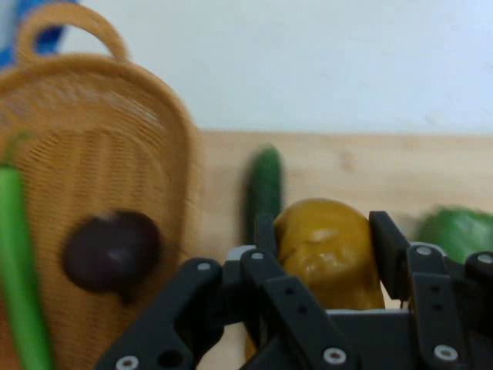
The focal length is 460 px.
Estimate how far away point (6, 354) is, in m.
0.409
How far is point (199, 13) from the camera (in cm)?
58.1
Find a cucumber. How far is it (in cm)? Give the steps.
Pixel: (263, 198)
Edge pixels: (244, 195), (282, 195)
Apparent span = 282 − 244 = 38 px
True span ≈ 3.6 cm
Distance = focal length × true span / apparent span = 460 × 3.6 / 38 = 43.6 cm
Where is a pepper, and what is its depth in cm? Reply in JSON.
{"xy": [461, 231], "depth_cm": 37.7}
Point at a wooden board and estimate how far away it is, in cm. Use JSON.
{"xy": [401, 175], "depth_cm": 46.3}
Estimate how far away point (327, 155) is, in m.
0.476
